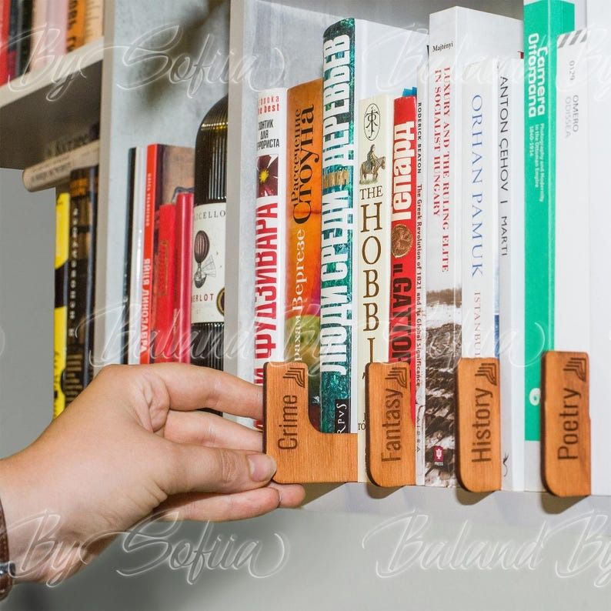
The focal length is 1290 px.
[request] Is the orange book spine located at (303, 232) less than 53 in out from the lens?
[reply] Yes.
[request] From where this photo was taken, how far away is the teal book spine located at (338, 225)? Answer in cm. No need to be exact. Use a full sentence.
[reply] The teal book spine located at (338, 225) appears at a camera distance of 71 cm.
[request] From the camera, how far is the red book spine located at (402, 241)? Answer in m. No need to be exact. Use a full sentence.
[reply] The estimated depth of the red book spine located at (402, 241) from the camera is 0.68 m.
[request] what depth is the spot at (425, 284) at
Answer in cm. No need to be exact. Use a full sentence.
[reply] In camera coordinates, the spot at (425, 284) has a depth of 67 cm.
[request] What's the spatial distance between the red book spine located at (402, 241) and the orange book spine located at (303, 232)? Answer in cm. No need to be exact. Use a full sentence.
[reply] distance from the red book spine located at (402, 241) to the orange book spine located at (303, 232) is roughly 8 cm
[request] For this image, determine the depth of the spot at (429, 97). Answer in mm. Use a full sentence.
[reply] Relative to the camera, the spot at (429, 97) sits at a depth of 671 mm.
